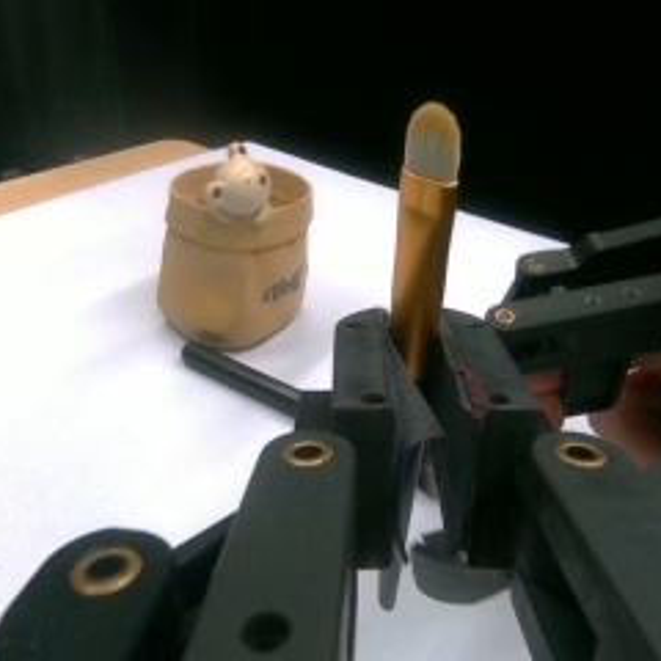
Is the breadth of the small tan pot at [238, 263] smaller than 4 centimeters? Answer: nope
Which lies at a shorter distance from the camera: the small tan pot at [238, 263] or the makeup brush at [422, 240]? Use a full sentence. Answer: Of the small tan pot at [238, 263] and the makeup brush at [422, 240], the lower depth value goes to the makeup brush.
